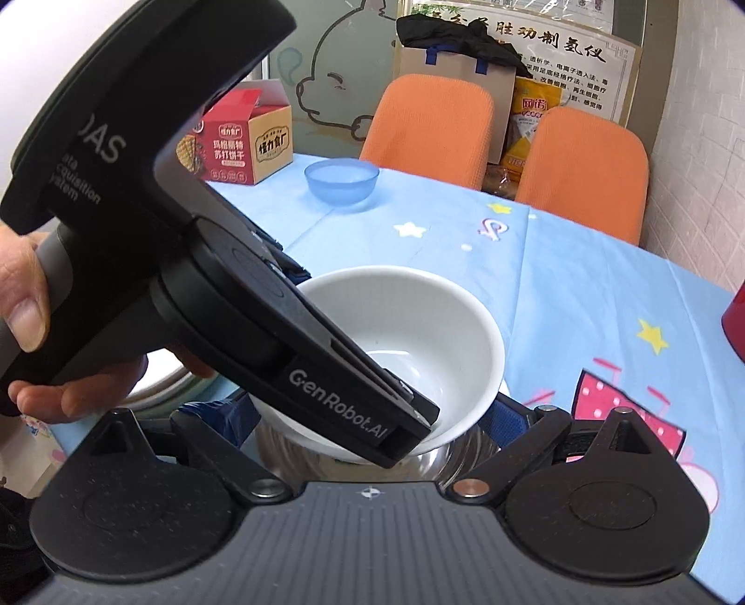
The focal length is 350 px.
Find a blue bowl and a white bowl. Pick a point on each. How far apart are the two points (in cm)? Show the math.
Blue bowl: pixel (342, 173), depth ~ 49.2 cm
White bowl: pixel (425, 328), depth ~ 16.3 cm
Offset in the image plane ~ 21.5 cm
Depth offset = 49.2 - 16.3 = 32.9 cm
Total distance = sqrt(offset in the image plane**2 + depth offset**2) = sqrt(21.5**2 + 32.9**2) = 39.3 cm
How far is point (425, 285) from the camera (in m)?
0.161
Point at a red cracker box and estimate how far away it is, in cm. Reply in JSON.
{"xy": [241, 141], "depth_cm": 45.9}
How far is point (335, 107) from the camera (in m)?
1.498
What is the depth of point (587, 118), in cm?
71.2
